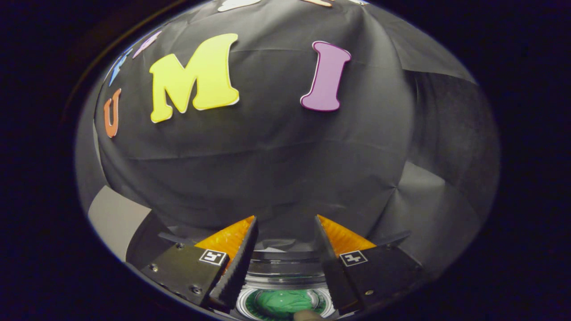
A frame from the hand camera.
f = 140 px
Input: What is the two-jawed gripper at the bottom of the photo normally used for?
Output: It is normally used for grasping, holding and moving objects.
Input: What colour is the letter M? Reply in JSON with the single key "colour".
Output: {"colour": "yellow"}
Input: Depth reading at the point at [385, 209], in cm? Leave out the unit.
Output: 49.4
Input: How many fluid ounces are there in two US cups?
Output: There are 16 US fluid ounces in two US cups.
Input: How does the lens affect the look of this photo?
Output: The wide fisheye-style lens makes the scene look curved and leaves dark areas around the edges.
